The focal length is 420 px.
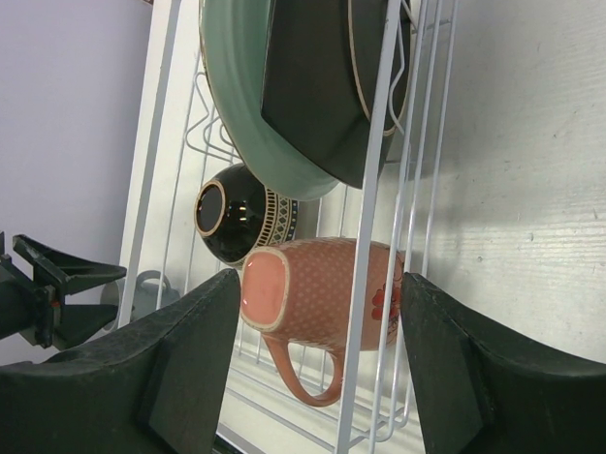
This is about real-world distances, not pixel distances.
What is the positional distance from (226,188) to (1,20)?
616 millimetres

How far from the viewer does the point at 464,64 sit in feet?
1.057

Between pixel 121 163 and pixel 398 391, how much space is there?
27.74 inches

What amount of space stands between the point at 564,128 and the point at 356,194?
176 millimetres

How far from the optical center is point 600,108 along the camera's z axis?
0.248 metres

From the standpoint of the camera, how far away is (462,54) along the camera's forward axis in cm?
32.4

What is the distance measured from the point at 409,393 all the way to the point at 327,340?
0.107 meters

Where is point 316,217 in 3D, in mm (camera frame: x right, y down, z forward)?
(14, -10, 419)

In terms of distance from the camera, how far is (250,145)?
9.55 inches

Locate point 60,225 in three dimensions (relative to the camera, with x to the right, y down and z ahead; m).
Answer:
(-0.423, -0.003, 0.758)

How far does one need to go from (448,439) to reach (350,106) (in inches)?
6.86

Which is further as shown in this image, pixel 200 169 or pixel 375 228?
pixel 200 169

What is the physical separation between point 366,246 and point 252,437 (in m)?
0.310

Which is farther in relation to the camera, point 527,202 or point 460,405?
point 527,202

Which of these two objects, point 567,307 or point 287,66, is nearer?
point 287,66

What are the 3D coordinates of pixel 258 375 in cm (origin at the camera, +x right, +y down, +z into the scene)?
(-4.7, 15.7, 45.0)

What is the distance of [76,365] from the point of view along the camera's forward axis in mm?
67

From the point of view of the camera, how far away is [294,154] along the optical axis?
26.2 centimetres

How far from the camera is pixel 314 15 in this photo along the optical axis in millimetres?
190

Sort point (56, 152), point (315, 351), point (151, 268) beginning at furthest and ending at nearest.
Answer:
point (56, 152), point (151, 268), point (315, 351)

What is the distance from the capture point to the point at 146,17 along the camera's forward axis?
0.873 m

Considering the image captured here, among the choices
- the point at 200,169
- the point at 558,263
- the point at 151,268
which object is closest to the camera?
the point at 558,263

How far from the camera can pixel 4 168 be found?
0.707m
